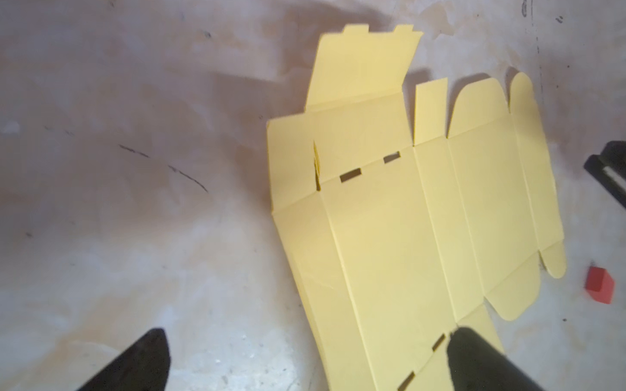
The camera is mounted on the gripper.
The paper box @ <405, 216> is at a depth of 9 in.
From the viewpoint of this photo, the point at <233, 358> is 7 in away.
Between the point at <354, 379> and the point at <92, 136>, the nearer to the camera turns out to be the point at <92, 136>.
The depth at the point at <295, 186> is 7 in.
In this image, the depth of the point at <155, 286> is roughly 6 in.
